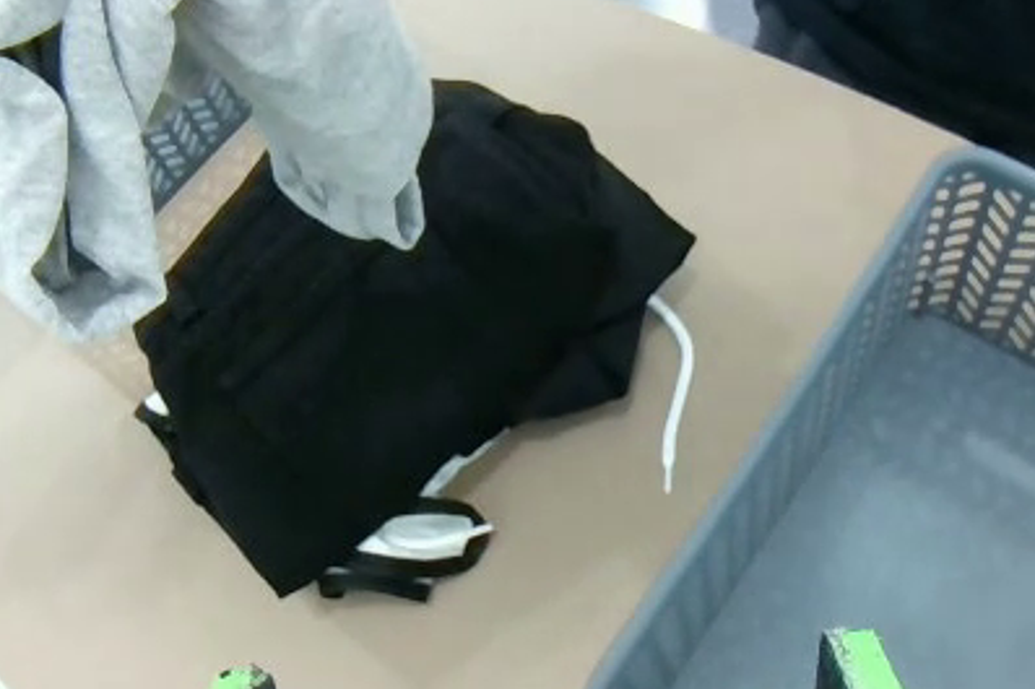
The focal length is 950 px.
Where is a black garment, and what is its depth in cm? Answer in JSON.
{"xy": [328, 365], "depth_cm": 43.0}
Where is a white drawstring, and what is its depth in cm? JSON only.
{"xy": [659, 308], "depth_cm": 50.9}
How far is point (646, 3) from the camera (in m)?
1.844
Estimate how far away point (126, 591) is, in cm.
48.0
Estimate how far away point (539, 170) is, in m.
0.442
